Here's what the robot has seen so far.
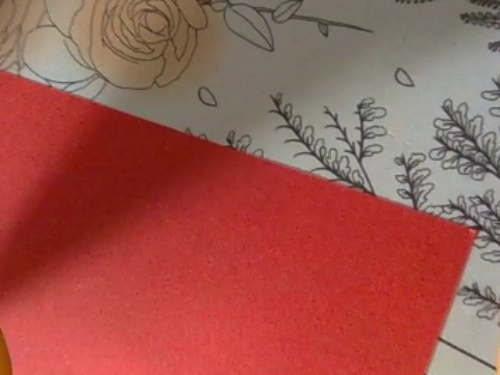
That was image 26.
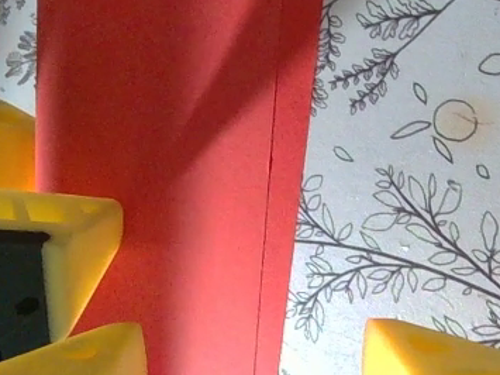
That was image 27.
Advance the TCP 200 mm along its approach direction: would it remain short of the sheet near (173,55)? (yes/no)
No

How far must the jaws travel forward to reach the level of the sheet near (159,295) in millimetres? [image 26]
20 mm

